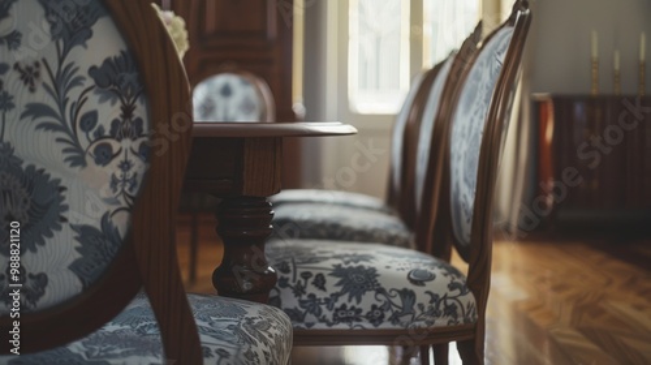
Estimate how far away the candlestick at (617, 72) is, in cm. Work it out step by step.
Edges: (617, 49), (617, 95)
True span ≈ 23.3 cm
Span in the image = 95 - 49 = 46 px
Focal length ≈ 870 px
Depth = focal length × true span / span in the image = 870 × 23.3 / 46 = 440.7 cm
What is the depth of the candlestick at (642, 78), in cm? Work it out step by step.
Edges: (642, 60), (641, 96)
True span ≈ 18.6 cm
Span in the image = √((642 - 641)² + (96 - 60)²) = 36 px
Depth = focal length × true span / span in the image = 870 × 18.6 / 36 = 449.5 cm
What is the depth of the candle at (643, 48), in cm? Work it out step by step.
Edges: (643, 32), (642, 61)
True span ≈ 14.9 cm
Span in the image = √((643 - 642)² + (61 - 32)²) = 29 px
Depth = focal length × true span / span in the image = 870 × 14.9 / 29 = 447.0 cm
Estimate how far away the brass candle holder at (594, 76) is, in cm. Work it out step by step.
Edges: (594, 57), (594, 95)
True span ≈ 19.5 cm
Span in the image = 95 - 57 = 38 px
Depth = focal length × true span / span in the image = 870 × 19.5 / 38 = 446.4 cm
